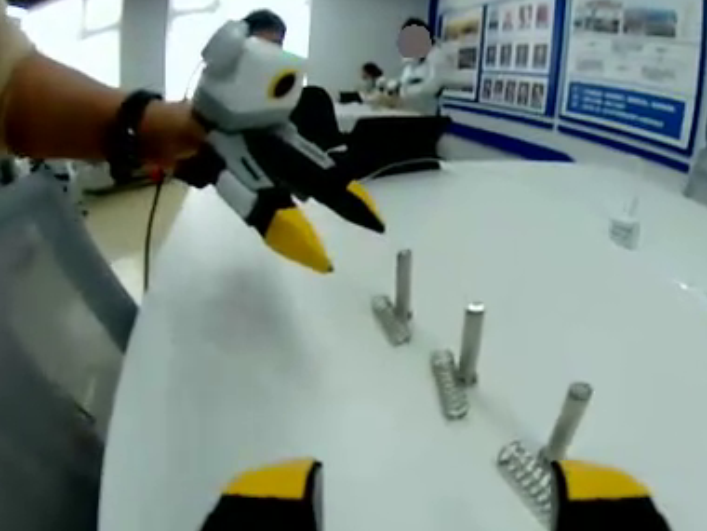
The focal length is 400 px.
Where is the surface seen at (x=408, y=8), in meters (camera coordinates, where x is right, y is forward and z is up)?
(0.525, 4.217, 3.294)

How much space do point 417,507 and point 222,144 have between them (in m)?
0.25

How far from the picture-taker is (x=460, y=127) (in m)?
4.00

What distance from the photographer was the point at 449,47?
12.860ft

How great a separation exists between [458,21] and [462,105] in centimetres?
102.2

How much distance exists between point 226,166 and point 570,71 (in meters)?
2.99

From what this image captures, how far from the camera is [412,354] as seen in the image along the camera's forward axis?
0.27 m

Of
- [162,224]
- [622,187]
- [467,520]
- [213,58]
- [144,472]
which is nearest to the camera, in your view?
[467,520]

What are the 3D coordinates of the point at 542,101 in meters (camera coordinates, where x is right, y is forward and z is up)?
(1.460, 2.701, 1.357)

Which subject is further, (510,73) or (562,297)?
(510,73)

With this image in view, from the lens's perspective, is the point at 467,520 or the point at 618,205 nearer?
the point at 467,520

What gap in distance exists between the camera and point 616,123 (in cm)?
203.1

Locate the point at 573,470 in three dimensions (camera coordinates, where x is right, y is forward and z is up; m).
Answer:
(0.056, 0.082, -0.055)

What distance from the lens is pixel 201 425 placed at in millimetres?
214

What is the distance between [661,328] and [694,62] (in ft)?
7.31

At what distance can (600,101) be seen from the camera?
2.12 meters

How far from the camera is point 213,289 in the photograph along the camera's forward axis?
0.36m

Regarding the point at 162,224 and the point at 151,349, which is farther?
the point at 162,224

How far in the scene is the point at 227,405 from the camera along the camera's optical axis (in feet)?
0.76

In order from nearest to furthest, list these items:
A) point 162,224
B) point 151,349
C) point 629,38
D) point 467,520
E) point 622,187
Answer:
point 467,520 → point 151,349 → point 622,187 → point 629,38 → point 162,224

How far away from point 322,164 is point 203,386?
19.1 centimetres

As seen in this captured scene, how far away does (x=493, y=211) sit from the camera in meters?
0.56

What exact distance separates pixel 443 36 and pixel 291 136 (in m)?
4.65
